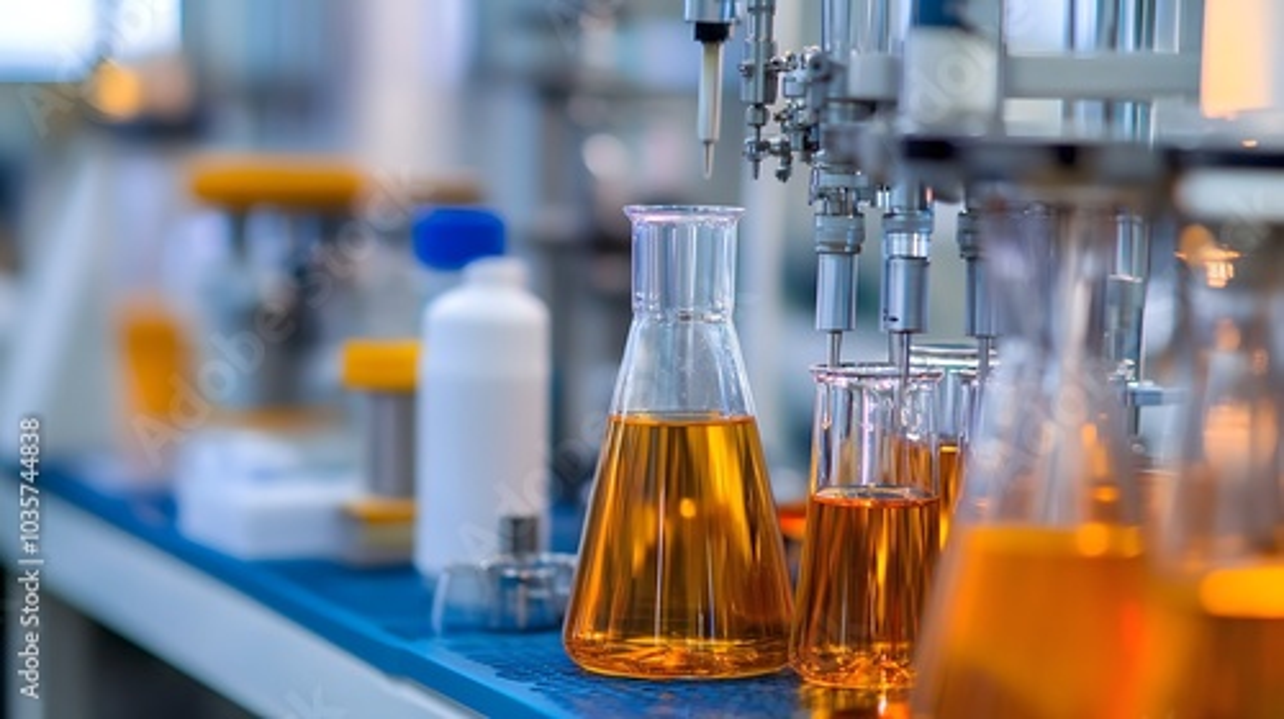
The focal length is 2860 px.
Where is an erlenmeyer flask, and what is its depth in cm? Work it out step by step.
Pixel: (679, 478)
Edge pixels: (679, 674), (684, 211)
Size in the image = √((684 - 679)² + (674 - 211)²) = 463 px
Actual size ≈ 18.8 cm
Depth = focal length · actual size / size in the image = 2860 · 18.8 / 463 = 116.1 cm
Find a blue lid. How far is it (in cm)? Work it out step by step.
Pixel: (455, 237)
Edge pixels: (414, 240), (502, 232)
Size in the image = √((502 - 414)² + (240 - 232)²) = 88 px
Actual size ≈ 4.4 cm
Depth = focal length · actual size / size in the image = 2860 · 4.4 / 88 = 143.0 cm
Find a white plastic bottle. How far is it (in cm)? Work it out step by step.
Pixel: (481, 414)
Edge pixels: (463, 561), (499, 258)
Size in the image = √((499 - 463)² + (561 - 258)²) = 305 px
Actual size ≈ 14.6 cm
Depth = focal length · actual size / size in the image = 2860 · 14.6 / 305 = 136.9 cm
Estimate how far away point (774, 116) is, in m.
1.20
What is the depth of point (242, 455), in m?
1.55
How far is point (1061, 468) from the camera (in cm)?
102.4
